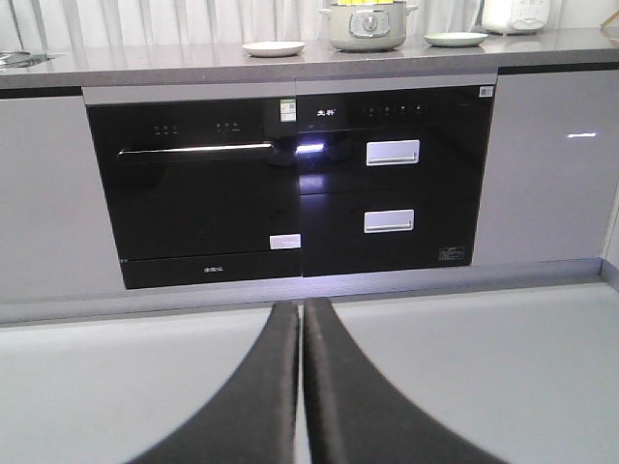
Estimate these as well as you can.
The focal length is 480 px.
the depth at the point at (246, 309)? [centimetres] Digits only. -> 163.0
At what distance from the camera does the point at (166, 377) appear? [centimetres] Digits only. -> 135.4
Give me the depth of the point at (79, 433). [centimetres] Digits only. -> 118.5
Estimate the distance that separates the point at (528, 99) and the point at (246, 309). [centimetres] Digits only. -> 110.6
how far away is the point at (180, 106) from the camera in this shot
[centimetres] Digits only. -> 134.1
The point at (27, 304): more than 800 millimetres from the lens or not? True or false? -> true
